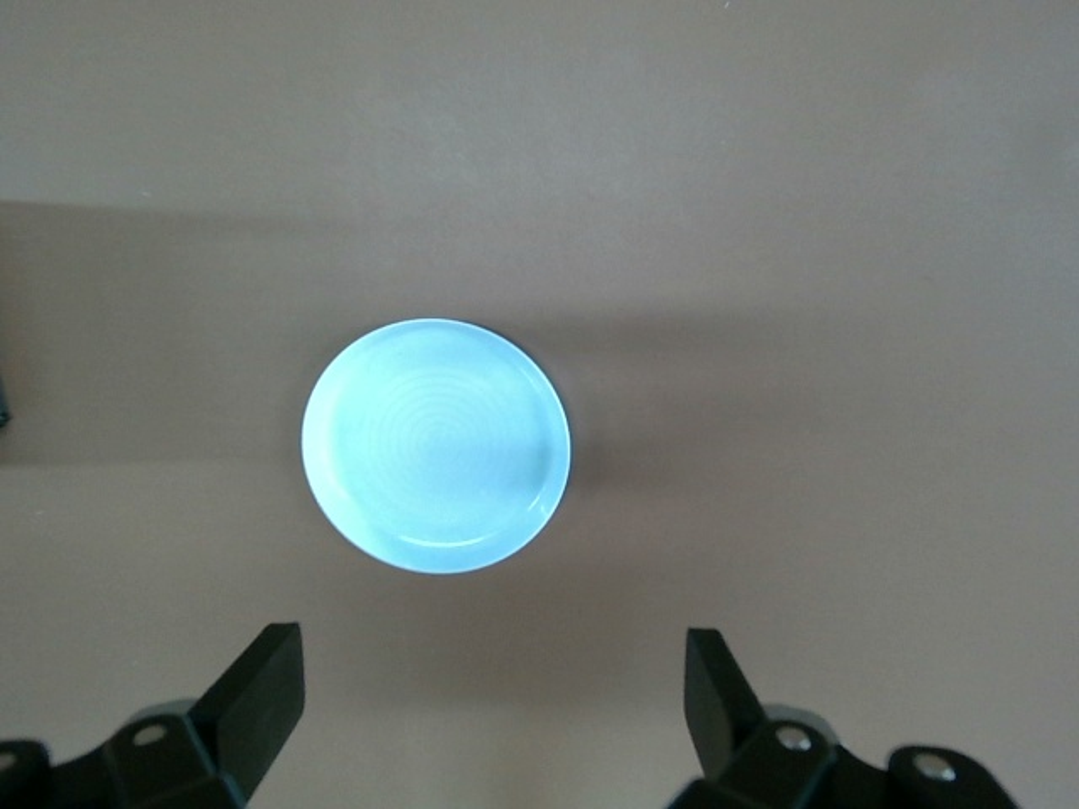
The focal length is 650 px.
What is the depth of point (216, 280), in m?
0.440
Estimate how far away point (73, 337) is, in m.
0.450
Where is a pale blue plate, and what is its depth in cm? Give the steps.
Pixel: (435, 430)
Endpoints: (302, 445), (569, 445)
Size in pixels = 569 - 302 = 267 px
True size: about 18.6 cm
Depth = focal length * true size / size in pixels = 650 * 18.6 / 267 = 45.3 cm
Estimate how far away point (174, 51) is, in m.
0.405
